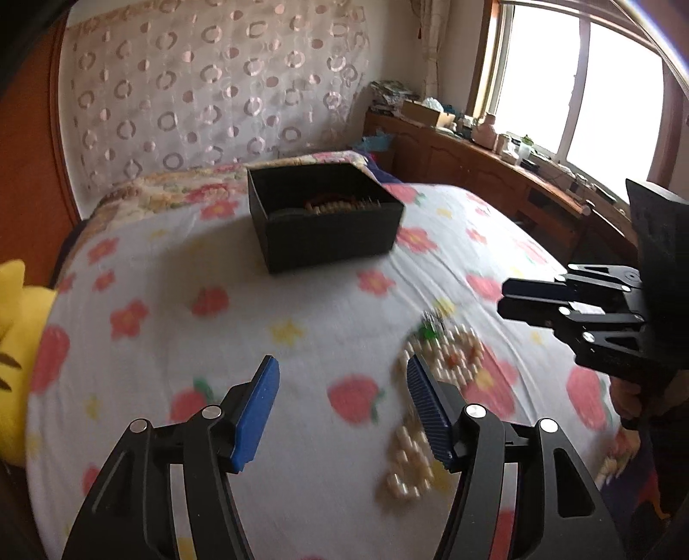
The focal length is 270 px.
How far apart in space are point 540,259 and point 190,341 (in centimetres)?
44.6

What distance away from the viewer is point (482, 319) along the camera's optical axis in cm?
21.6

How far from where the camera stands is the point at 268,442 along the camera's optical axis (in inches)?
5.04

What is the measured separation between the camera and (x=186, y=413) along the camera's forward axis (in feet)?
0.42

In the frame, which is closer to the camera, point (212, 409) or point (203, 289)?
point (212, 409)

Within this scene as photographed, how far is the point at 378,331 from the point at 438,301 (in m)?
0.07

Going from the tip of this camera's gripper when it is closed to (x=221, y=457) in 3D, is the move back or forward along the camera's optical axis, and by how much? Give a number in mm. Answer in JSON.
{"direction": "back", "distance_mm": 73}

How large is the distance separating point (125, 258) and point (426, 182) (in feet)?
5.75

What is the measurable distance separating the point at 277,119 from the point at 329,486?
7.000 ft

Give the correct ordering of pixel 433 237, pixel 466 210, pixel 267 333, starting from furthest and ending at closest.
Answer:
pixel 466 210 → pixel 433 237 → pixel 267 333

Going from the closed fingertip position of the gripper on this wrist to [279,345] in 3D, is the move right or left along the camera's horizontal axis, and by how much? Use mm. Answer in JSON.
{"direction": "left", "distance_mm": 44}

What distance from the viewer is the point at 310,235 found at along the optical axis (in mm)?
210

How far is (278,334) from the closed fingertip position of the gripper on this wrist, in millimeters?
70

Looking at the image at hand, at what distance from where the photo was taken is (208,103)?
130.1 cm

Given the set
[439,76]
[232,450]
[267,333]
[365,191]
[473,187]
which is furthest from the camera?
[439,76]

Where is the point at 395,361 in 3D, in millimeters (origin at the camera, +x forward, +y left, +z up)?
(178, -36, -47)

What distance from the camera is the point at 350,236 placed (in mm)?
227

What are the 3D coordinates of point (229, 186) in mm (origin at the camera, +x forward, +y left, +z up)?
(973, 478, 445)

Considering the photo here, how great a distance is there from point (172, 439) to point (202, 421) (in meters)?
0.01

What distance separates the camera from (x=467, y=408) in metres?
0.07

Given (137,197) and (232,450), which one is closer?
(232,450)

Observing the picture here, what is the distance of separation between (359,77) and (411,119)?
616 mm

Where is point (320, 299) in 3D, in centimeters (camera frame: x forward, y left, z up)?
(21.1, 1.9, -0.5)

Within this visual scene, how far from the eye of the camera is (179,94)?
1.15 metres

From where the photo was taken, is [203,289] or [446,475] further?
[203,289]

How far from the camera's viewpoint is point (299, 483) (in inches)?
4.45

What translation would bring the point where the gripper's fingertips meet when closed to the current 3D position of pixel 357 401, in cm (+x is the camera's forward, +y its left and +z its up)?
(2.3, -0.8, -3.2)
